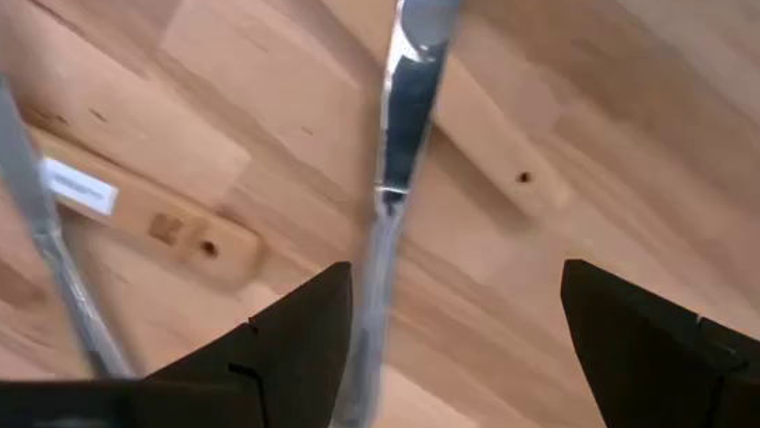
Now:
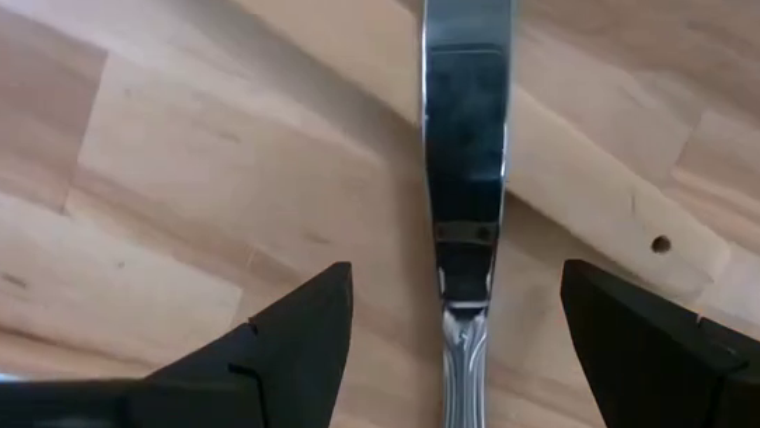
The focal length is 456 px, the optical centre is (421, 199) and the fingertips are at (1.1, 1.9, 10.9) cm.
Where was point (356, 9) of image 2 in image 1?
out of view
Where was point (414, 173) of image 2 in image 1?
[374, 100]
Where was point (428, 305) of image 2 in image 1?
[367, 190]
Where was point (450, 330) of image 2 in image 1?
[379, 210]
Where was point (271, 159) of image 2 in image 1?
[286, 69]
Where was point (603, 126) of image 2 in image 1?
[506, 96]
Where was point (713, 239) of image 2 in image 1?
[559, 181]
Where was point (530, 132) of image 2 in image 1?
[456, 89]
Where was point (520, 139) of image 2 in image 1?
[448, 93]
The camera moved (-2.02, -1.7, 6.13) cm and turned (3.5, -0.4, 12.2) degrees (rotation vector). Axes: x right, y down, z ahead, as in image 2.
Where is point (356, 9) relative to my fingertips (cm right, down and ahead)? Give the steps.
Same point in image 1: out of view, so can't triangulate
Depth by eye ≈ 10.5 cm
Right of the camera = (x - centre x) × depth / focal length = (356 - 421) × 10.5 / 456 = -1.5 cm
Down from the camera = (y - centre y) × depth / focal length = (9 - 199) × 10.5 / 456 = -4.4 cm
From the fingertips = (right, down, depth) - fingertips = (-1.5, -4.4, 10.5) - (1.1, 1.9, 10.9) = (-2.6, -6.3, -0.4) cm
Between the fingers? no
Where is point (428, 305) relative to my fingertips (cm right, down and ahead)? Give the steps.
Same point in image 1: (367, 190)
Lens distortion: small
With the camera's turn undone = (367, 190) rotated by (-3.5, 0.4, -12.2) degrees = (372, 229)
Disparity in y = 229 - 305 = -76 px
Pixels from centre = 229 - 199 = 30 px
Depth = (focal length × move down - pixels from centre × move ahead) / disparity = (456 × (-1.7) - 30 × 6.13) / (-76) = (-775.2 - 183.9) / (-76) = -959.1 / (-76) = 12.6 cm
Right of the camera = (x - centre x) × depth / focal length = (428 - 421) × 12.6 / 456 = 0.2 cm
Down from the camera = (y - centre y) × depth / focal length = (305 - 199) × 12.6 / 456 = 2.9 cm
From the fingertips = (right, down, depth) - fingertips = (0.2, 2.9, 12.6) - (1.1, 1.9, 10.9) = (-0.9, 1.0, 1.7) cm
Between the fingers? maybe
